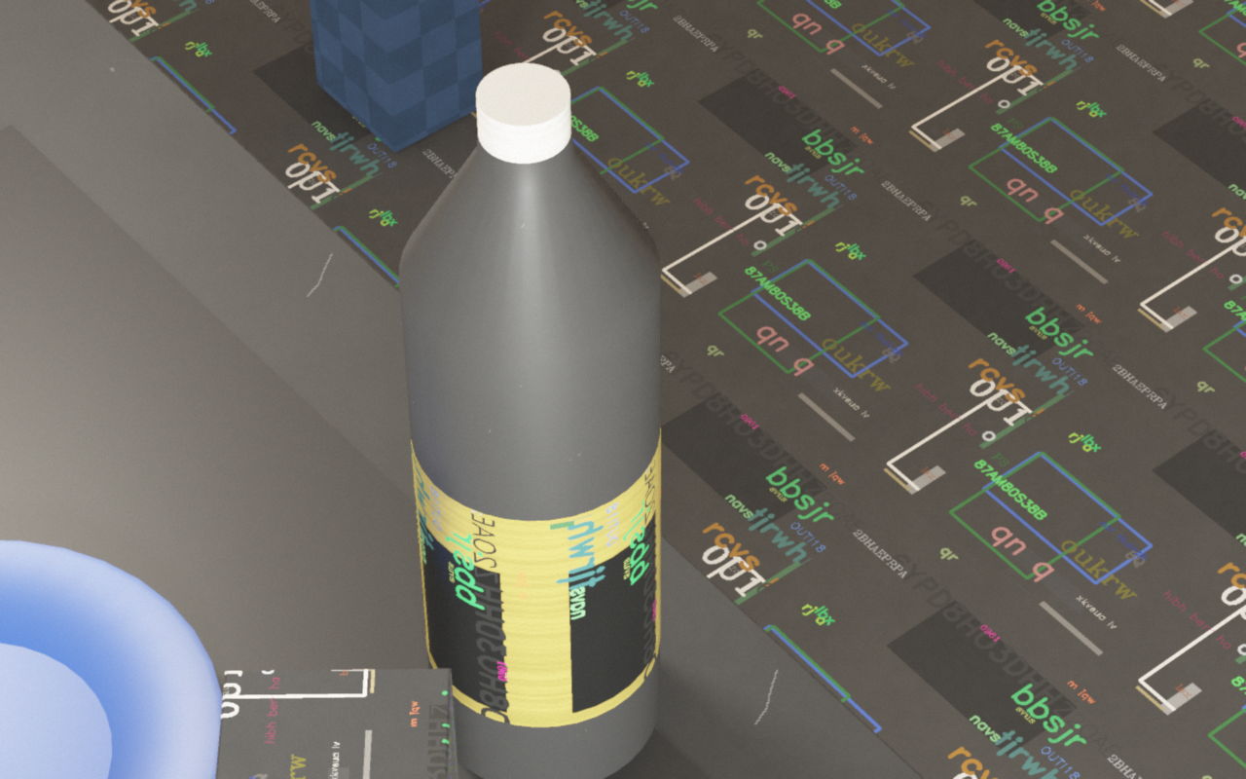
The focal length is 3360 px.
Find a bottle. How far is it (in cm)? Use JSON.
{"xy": [536, 444], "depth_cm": 112.4}
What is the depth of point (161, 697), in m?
1.28
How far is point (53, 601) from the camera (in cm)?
131.6
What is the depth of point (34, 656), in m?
1.31
